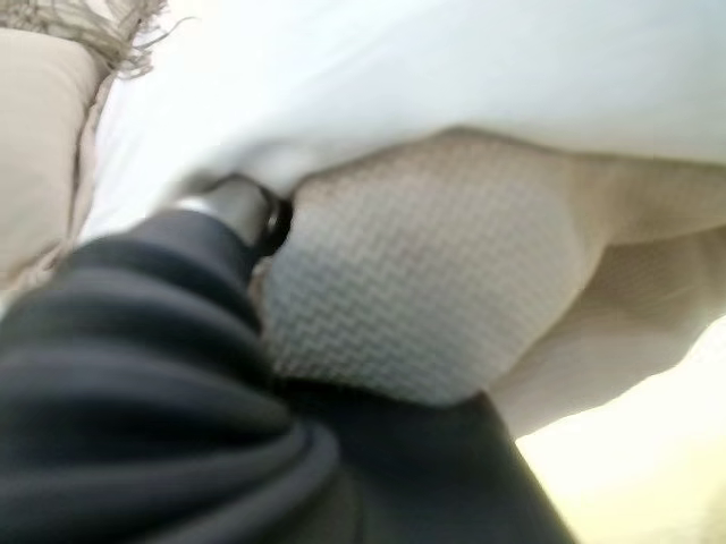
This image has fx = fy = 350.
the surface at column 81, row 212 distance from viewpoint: 47.2cm
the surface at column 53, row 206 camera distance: 46.6cm
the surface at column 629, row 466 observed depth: 42.8cm
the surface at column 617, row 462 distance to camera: 43.2cm
